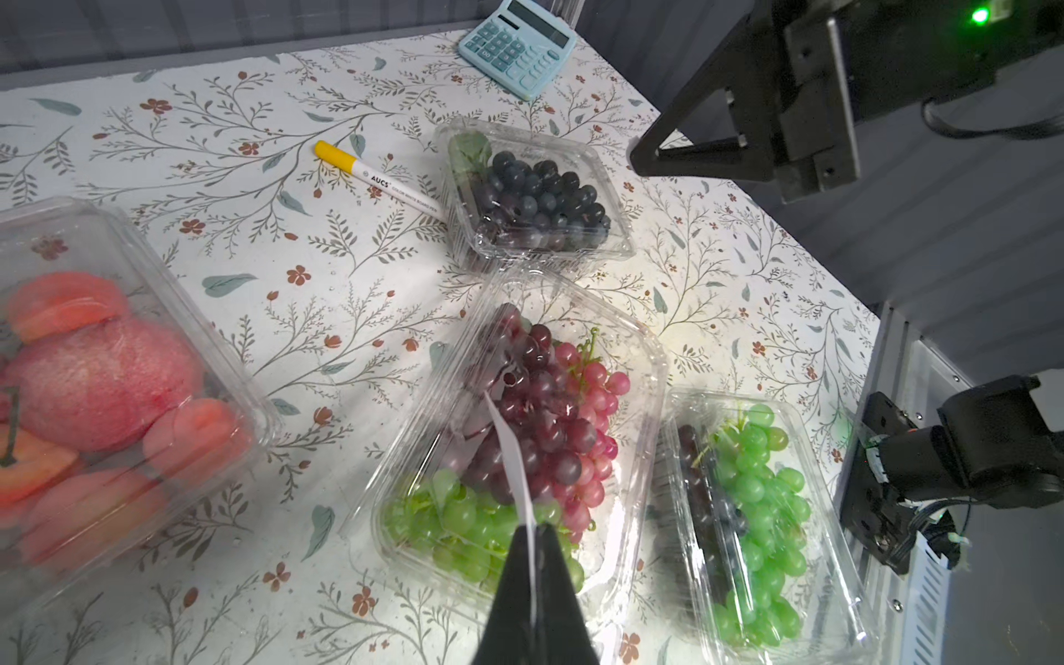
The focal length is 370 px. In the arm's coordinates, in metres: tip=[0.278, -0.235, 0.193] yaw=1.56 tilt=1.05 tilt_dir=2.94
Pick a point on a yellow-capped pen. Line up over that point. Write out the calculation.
Yellow-capped pen: pixel (330, 153)
Spot straight below the gripper: (453, 561)
Offset right in the image ≈ -0.142 m
Offset up in the image ≈ 0.302 m
Image right, in the arm's axes = (cos(yaw), sin(yaw)) = (cos(1.56), sin(1.56)) = (0.011, 1.000)
Image up, in the arm's axes = (-sin(yaw), cos(yaw)) = (-1.000, 0.011)
Move = offset right · image right + offset up · image up = -0.142 · (0.011, 1.000) + 0.302 · (-1.000, 0.011) = (-0.304, -0.139) m
Goal = tip + move = (0.278, -0.235) + (-0.304, -0.139) = (-0.026, -0.374) m
Distance to move = √((-0.304)² + (-0.139)²) = 0.334 m
Lined up before moving (within 0.02 m)? 0.334 ≥ 0.02, so no
